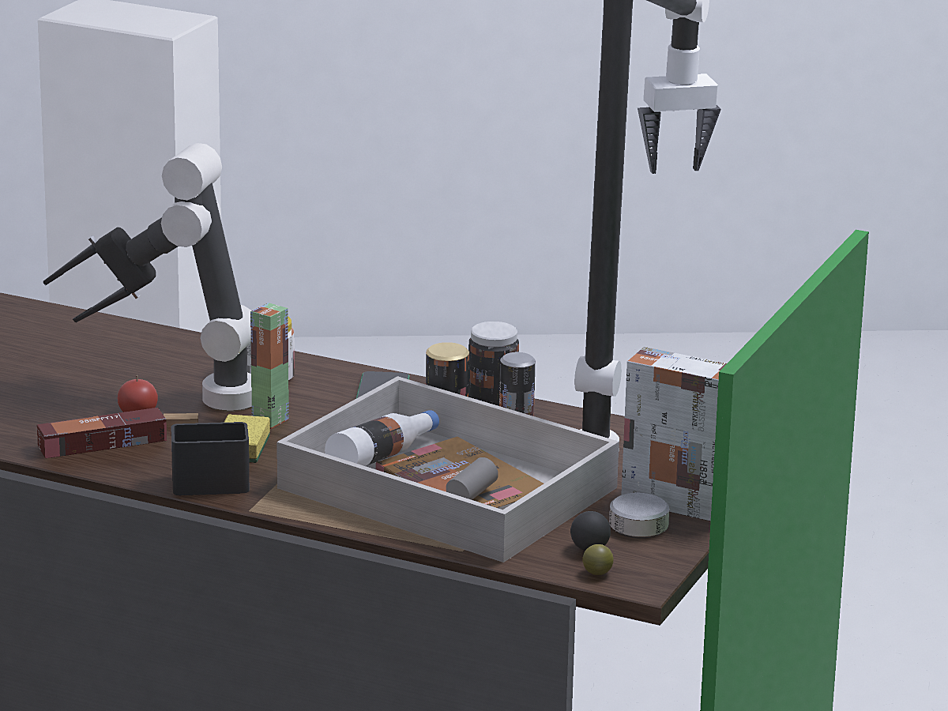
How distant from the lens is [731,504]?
151.76 inches

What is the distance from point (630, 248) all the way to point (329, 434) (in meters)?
2.599

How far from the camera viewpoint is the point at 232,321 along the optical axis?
4468mm

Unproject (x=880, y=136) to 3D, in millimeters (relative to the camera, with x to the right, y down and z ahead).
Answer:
(946, -510, 6765)

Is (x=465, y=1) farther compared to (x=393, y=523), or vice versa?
(x=465, y=1)

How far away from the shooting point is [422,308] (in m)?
6.852

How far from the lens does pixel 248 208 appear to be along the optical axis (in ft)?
22.058

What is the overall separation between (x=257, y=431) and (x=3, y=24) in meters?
2.417

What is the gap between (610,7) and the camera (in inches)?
162.53

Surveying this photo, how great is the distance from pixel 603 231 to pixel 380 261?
102.17 inches

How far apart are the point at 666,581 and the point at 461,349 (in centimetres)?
60.6

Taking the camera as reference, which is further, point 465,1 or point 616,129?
point 465,1

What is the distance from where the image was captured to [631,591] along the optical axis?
3.985 meters

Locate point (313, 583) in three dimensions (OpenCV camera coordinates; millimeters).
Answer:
(-206, 292, 3718)

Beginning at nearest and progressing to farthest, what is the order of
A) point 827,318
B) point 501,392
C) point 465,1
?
point 827,318, point 501,392, point 465,1

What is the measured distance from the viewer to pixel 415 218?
22.186ft

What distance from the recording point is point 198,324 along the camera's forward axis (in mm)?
5927
